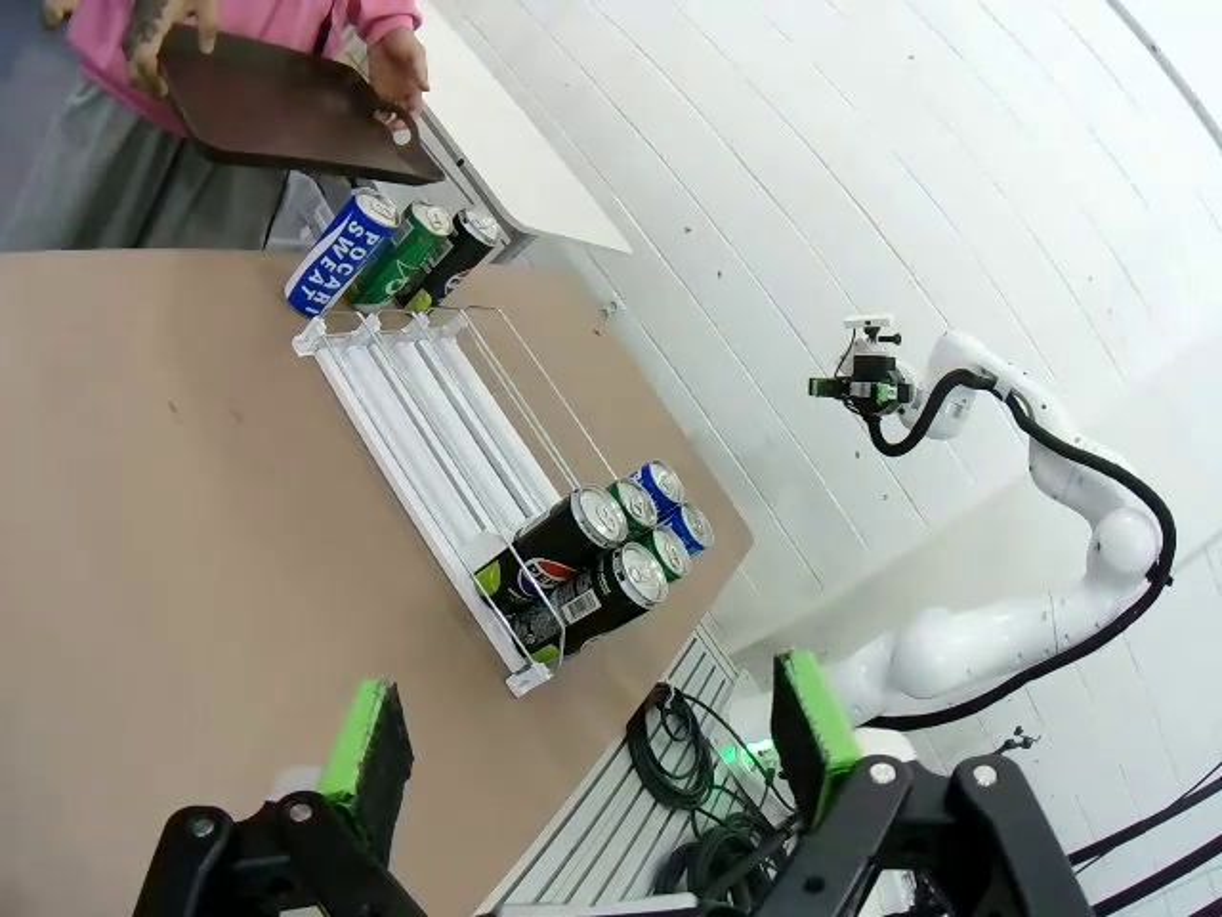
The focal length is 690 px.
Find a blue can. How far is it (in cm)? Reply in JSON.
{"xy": [655, 476], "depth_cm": 66.8}
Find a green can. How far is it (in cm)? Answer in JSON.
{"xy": [417, 247], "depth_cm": 64.3}
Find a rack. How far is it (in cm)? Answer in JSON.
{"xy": [409, 373], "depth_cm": 68.7}
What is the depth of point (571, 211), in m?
1.53
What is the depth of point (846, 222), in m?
1.90
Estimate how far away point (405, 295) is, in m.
0.74
